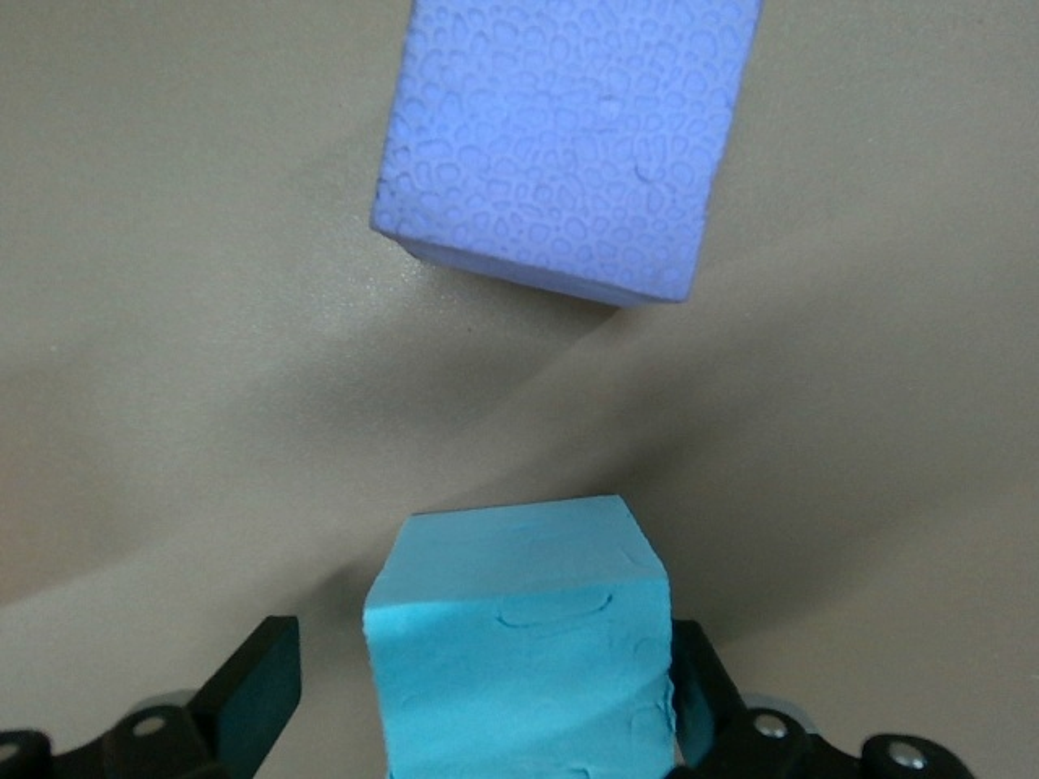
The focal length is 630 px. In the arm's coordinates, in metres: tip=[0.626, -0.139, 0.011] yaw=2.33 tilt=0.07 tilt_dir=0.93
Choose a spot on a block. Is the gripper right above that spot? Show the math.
Block: pixel (517, 620)
Going straight down, the gripper lands at: (485, 634)
Error right in the picture ≈ 0.009 m
Error up in the picture ≈ 0.025 m
Picture right, in the arm's axes = (cos(yaw), sin(yaw)) = (cos(2.33), sin(2.33)) = (-0.688, 0.725)
Picture up, in the arm's axes = (-sin(yaw), cos(yaw)) = (-0.725, -0.688)
Move = error right · picture right + error up · picture up = 0.009 · (-0.688, 0.725) + 0.025 · (-0.725, -0.688) = (-0.024, -0.011) m
New position = tip + move = (0.626, -0.139) + (-0.024, -0.011) = (0.602, -0.150) m
Length of the move = √((-0.024)² + (-0.011)²) = 0.026 m
Lined up (within 0.02 m)? 0.026 ≥ 0.02, so no
